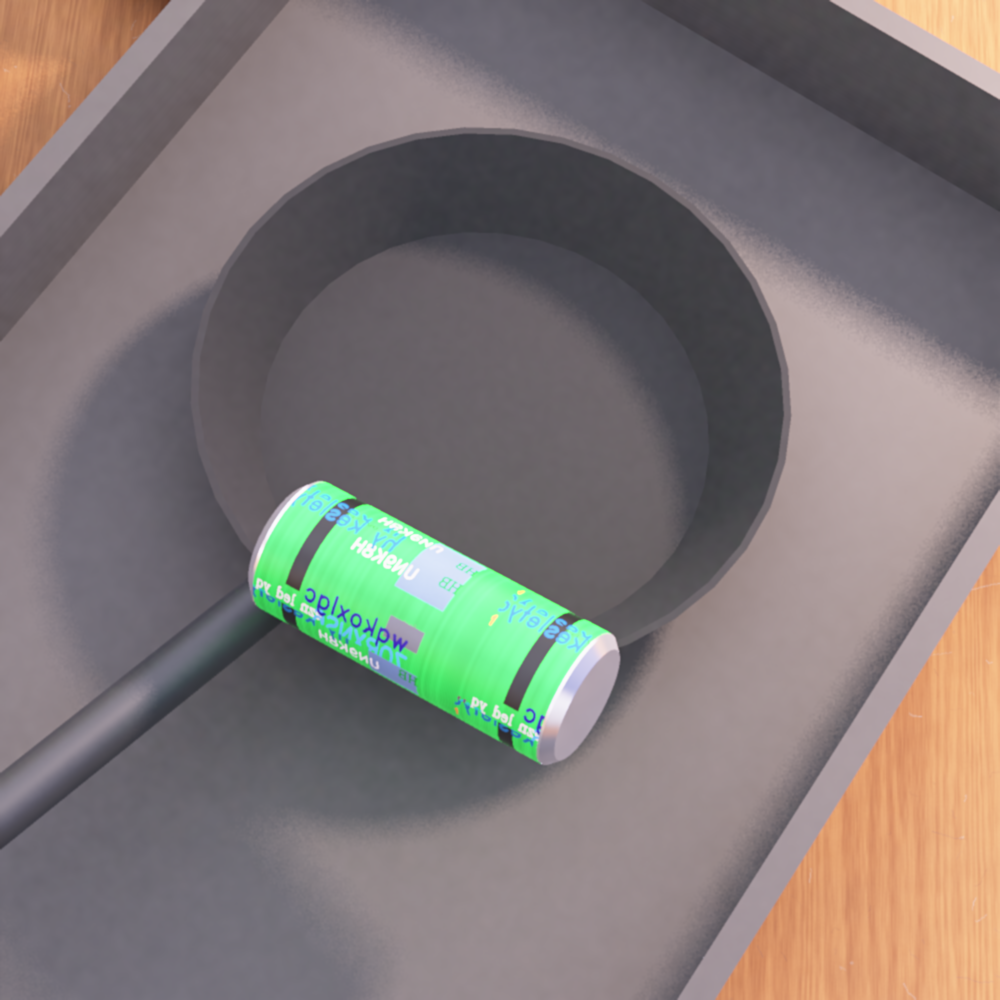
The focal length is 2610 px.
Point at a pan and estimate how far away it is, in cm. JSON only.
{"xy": [472, 396], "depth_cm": 108.3}
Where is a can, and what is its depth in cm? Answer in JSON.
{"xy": [434, 621], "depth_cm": 93.2}
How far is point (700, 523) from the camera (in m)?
1.061
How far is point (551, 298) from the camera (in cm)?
110.5
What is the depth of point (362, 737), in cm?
102.5
